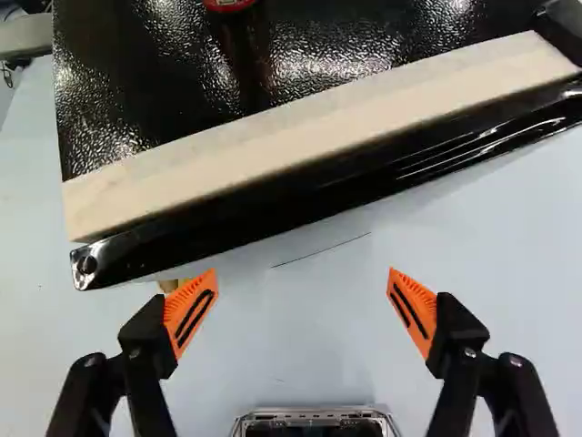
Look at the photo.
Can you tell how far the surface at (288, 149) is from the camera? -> 6.5 in.
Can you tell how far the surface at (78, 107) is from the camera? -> 7.0 in.
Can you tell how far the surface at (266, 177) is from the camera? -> 6.5 in.
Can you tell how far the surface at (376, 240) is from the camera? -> 37.7 in.
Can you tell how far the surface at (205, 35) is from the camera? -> 7.4 in.
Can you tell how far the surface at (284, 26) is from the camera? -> 7.4 in.
